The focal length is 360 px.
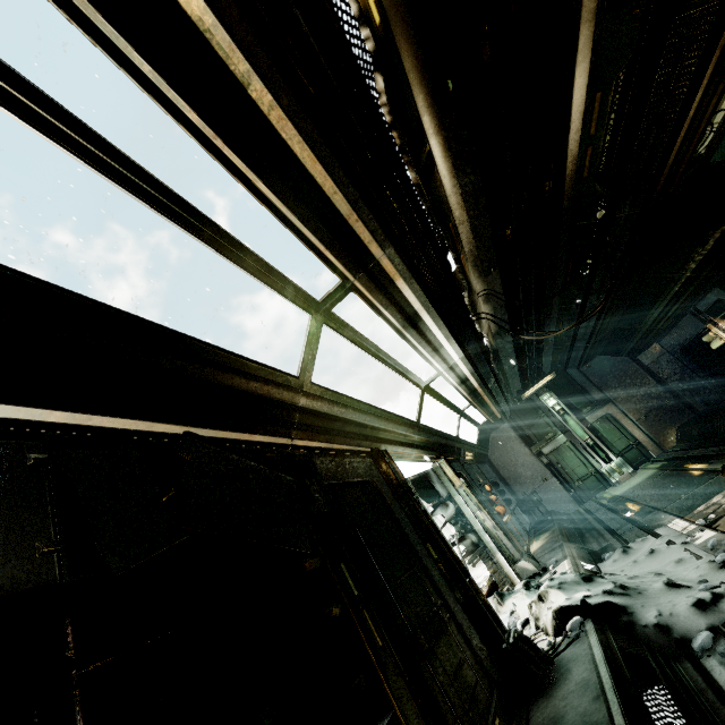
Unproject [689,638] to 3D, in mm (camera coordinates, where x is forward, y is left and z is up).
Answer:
(3406, -3071, -2592)

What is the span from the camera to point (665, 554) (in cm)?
538

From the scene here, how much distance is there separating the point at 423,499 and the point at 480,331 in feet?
12.0

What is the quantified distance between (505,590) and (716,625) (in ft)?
13.3

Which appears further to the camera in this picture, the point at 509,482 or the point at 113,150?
the point at 509,482

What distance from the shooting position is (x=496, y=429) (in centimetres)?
1580

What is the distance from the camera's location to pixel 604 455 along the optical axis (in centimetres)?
1359

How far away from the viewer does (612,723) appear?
242 cm

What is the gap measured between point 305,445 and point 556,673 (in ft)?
10.4

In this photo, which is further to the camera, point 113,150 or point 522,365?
point 522,365

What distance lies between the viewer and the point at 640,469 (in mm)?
13133

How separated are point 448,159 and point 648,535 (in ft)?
24.2

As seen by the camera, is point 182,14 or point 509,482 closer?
point 182,14

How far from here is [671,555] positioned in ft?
17.2

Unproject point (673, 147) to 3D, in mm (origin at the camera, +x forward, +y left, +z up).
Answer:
(4613, -3957, 2732)

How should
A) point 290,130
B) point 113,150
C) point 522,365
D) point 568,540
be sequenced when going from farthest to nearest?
point 522,365
point 568,540
point 290,130
point 113,150

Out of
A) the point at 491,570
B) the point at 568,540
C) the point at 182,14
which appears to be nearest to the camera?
the point at 182,14

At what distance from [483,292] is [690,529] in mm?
4893

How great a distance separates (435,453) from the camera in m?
7.63

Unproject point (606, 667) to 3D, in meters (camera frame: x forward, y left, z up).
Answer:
(3.00, -2.02, -2.53)

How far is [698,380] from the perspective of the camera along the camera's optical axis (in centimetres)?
1334

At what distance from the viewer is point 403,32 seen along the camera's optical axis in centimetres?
258

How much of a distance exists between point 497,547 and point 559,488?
882cm
